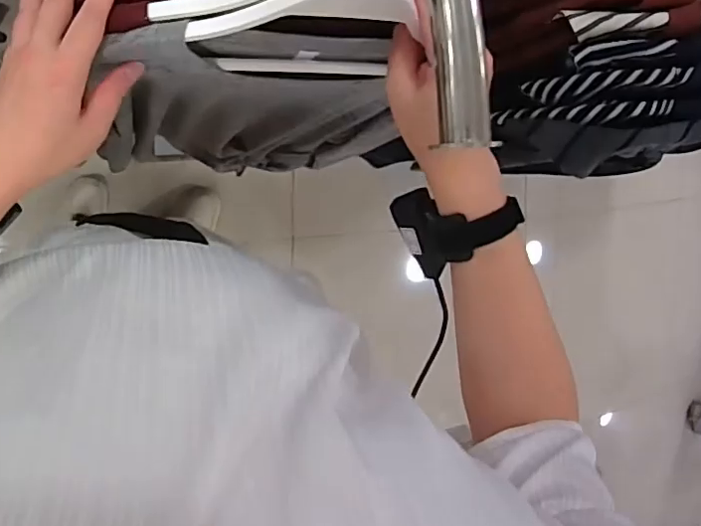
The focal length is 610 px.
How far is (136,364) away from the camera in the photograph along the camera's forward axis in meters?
0.279

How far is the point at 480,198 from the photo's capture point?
44.6 cm

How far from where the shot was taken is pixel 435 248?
1.622ft

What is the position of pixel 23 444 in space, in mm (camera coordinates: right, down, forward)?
(-117, 74, 202)

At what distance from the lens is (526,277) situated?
1.506 ft

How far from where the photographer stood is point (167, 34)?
1.197ft

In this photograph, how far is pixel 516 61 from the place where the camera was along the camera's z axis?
682mm

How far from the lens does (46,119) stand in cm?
33.6

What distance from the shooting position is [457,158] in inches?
17.17

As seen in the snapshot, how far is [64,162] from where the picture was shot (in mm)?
363

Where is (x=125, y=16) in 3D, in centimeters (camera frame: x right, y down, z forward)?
(-14.1, -16.1, 35.4)

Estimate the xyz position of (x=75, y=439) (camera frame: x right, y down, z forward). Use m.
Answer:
(-0.101, 0.073, 0.215)
